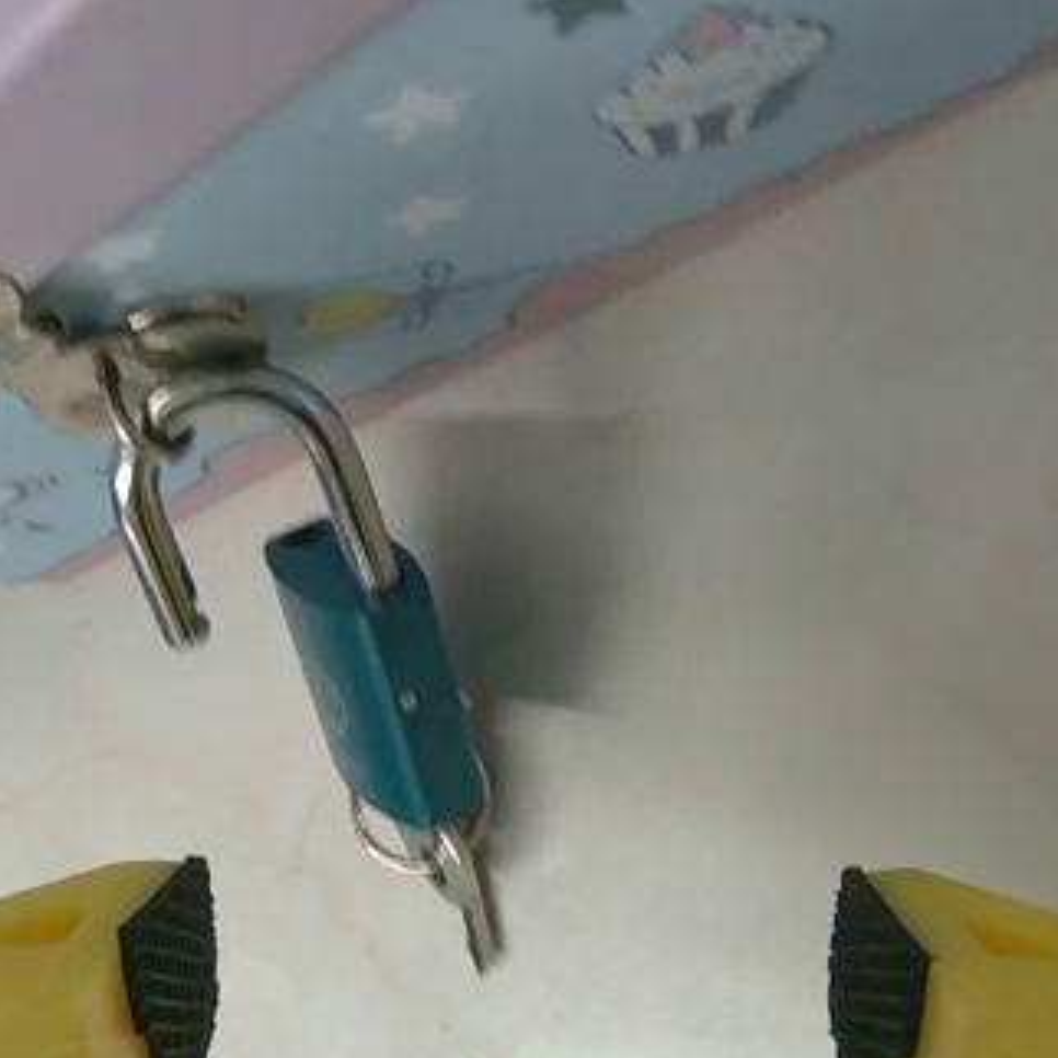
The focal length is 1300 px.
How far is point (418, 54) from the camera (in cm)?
7.4
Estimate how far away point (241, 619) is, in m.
0.160
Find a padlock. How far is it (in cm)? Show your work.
Pixel: (376, 662)
Opposite edges: (330, 522), (433, 827)
Apparent span = √((433 − 330)² + (827 − 522)²) = 322 px
Actual span ≈ 3.1 cm
Distance from the camera = focal length × actual span ÷ apparent span = 1300 × 3.1 ÷ 322 = 12.5 cm
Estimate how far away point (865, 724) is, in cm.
11.3
